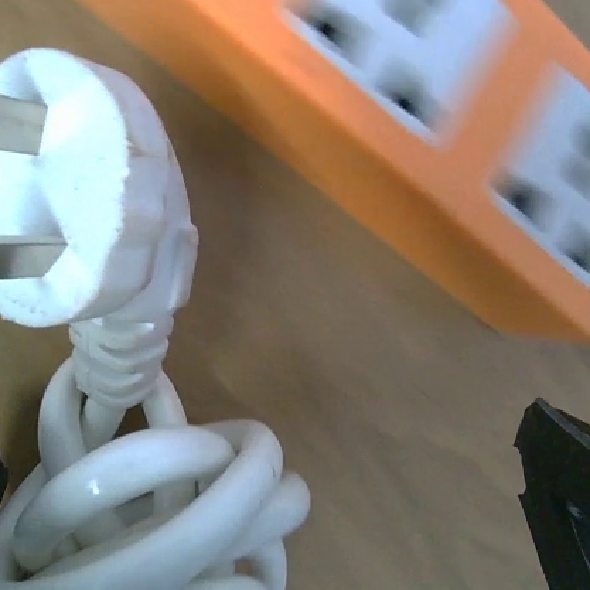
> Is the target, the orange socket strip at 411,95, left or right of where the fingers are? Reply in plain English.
Relative to my fingers, the orange socket strip at 411,95 is on my right.
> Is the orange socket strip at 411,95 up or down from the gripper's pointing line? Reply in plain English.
In the end effector's frame, pointing straight at the orange socket strip at 411,95 requires the gripper to move up.
